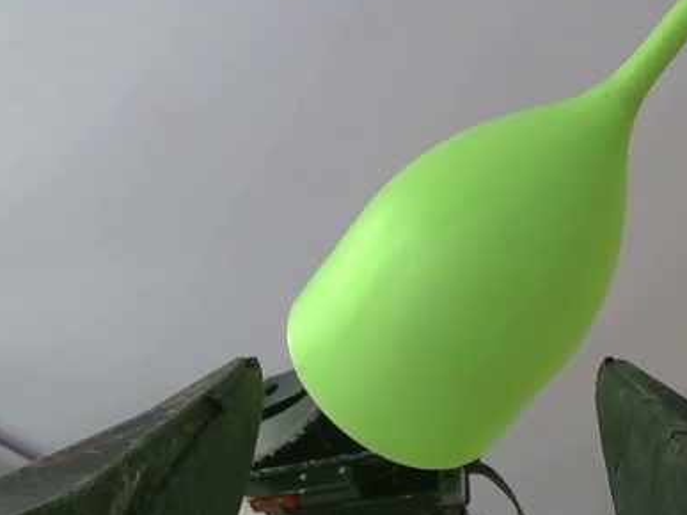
depth of the green bowl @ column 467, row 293
Round it. Tell me briefly. About 7 in from the camera.
